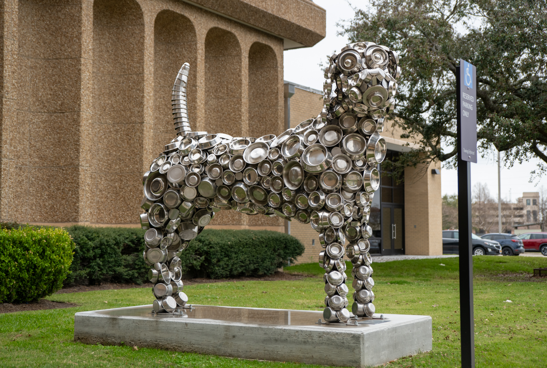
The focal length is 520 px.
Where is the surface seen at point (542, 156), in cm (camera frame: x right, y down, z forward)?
(794, -82, 1545)

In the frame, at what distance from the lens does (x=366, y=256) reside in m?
5.52

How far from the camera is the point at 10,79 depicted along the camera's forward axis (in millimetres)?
12500

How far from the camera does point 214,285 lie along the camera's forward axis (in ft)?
44.8

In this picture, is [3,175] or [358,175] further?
[3,175]

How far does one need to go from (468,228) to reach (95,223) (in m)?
12.5

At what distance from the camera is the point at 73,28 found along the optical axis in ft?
44.4

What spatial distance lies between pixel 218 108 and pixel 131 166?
14.4 feet

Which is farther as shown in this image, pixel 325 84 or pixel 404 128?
pixel 404 128

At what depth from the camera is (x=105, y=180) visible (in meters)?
15.0

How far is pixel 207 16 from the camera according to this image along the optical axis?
1662 centimetres

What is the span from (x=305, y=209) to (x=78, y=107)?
9922 millimetres

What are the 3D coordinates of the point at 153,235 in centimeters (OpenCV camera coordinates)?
(-141, 60, 611)

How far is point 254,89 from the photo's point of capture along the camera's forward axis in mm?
19344

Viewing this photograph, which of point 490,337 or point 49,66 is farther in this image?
point 49,66

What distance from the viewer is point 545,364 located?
532cm

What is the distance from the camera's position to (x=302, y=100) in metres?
21.5

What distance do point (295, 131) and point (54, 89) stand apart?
10.3 m

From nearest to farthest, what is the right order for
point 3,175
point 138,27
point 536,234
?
point 3,175
point 138,27
point 536,234

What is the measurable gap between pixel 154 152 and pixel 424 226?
17904mm

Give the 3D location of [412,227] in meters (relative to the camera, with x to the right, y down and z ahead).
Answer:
(7.85, 2.48, 29.55)

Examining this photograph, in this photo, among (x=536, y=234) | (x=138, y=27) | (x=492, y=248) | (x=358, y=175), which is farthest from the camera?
(x=536, y=234)

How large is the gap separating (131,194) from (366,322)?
10.8 meters
